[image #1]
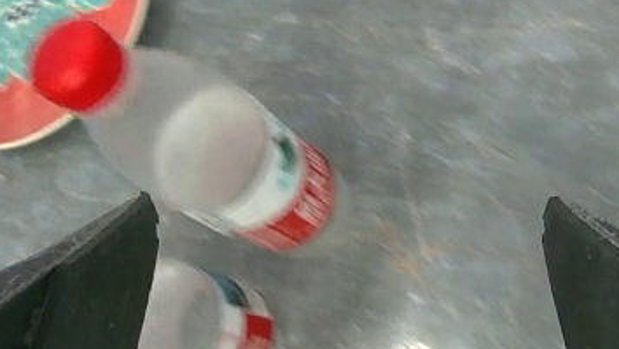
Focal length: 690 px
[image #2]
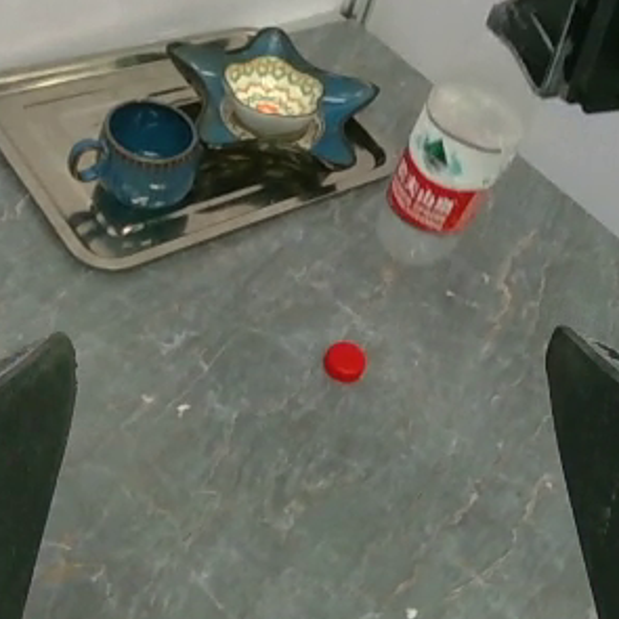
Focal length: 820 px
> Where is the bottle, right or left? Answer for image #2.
right
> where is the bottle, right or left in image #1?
left
